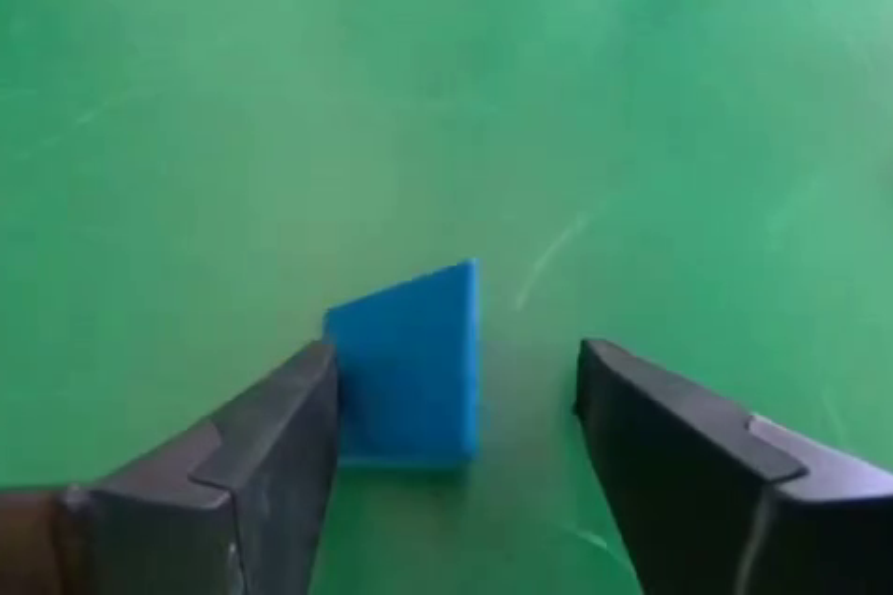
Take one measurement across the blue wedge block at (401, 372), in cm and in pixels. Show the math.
True span ≈ 3.2 cm
Edge pixels: (401, 283), (401, 468)
Span in the image = 468 - 283 = 185 px
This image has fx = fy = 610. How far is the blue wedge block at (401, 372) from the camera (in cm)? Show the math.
Depth = focal length * true span / span in the image = 610 * 3.2 / 185 = 10.6 cm
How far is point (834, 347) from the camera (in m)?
0.115
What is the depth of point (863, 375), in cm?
11.3
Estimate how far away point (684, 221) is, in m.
0.127
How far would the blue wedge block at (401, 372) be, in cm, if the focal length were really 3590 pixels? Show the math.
Depth = focal length * true span / span in the image = 3590 * 3.2 / 185 = 62.1 cm
